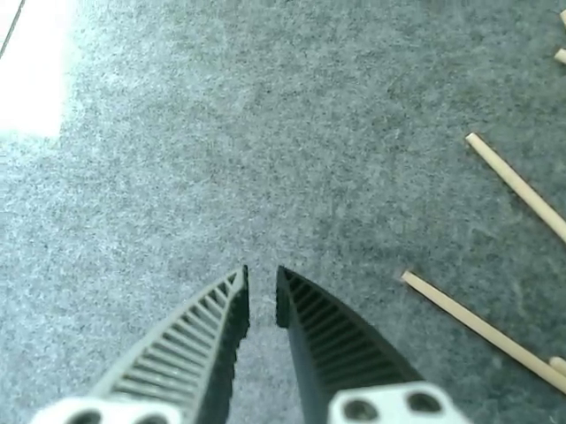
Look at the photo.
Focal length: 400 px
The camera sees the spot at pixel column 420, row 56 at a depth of 8.1 inches.
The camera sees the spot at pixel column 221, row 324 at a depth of 4.1 inches.
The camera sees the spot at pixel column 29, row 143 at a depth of 9.2 inches.
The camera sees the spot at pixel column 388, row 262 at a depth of 7.3 inches.
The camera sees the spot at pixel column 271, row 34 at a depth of 8.8 inches.
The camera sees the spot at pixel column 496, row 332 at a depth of 6.6 inches.
